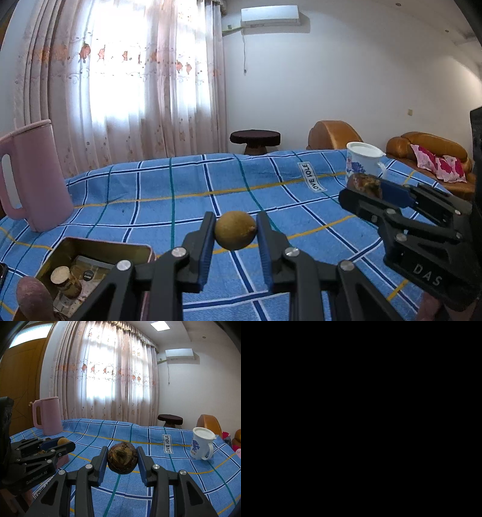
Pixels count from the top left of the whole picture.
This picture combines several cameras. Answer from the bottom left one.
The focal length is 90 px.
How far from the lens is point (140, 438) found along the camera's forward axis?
14.78 inches

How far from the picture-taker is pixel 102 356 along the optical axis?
3.649ft

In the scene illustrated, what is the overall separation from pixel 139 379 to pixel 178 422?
1217 mm

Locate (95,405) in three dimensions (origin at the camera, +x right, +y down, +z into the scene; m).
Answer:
(-0.391, -0.285, 1.315)

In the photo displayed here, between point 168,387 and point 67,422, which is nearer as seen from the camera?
point 67,422

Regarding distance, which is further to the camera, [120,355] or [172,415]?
[172,415]

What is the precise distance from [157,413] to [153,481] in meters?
2.55

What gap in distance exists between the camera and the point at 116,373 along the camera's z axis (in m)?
1.34

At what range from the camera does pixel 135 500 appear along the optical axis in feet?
0.45

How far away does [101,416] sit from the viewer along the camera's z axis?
4.492 ft

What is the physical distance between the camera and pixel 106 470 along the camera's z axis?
0.743ft

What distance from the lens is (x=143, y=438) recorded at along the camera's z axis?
1.223 feet

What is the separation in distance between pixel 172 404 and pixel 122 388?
1.53 m

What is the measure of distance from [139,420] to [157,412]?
755mm

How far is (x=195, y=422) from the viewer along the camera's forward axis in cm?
176.2

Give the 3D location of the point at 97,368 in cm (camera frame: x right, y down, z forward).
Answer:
(-35.1, -81.7, 112.7)

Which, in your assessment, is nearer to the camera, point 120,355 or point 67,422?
point 67,422
